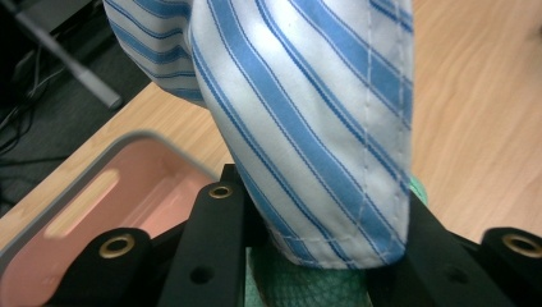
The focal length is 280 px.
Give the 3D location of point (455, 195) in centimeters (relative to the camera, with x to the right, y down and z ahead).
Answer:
(18.8, 4.2, 28.1)

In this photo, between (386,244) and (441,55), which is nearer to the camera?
(386,244)

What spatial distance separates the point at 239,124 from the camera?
6.4 centimetres

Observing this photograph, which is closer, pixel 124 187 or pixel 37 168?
pixel 124 187

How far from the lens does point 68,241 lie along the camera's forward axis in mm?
278

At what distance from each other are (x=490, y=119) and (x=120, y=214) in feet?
1.417

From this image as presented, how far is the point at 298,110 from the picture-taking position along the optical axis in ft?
0.195

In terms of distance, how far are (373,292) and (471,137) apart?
31.1 cm

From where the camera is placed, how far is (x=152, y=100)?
16.27 inches

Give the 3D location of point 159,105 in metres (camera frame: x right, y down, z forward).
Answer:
(-0.164, -0.071, 0.406)

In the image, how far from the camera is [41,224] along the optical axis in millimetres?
255

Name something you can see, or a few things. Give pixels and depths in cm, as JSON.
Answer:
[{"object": "green cloth", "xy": [307, 284], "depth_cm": 7.3}, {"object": "striped cloth", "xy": [307, 128], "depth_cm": 5.9}, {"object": "pink tray", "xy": [96, 205], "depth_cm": 28.6}]

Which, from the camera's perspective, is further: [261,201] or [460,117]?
[460,117]

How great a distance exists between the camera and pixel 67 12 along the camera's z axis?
140.1cm

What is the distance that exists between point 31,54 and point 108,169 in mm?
1581

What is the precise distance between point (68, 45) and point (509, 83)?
1.941 meters

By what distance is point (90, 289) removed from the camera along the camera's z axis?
0.164ft

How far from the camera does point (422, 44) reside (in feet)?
1.241
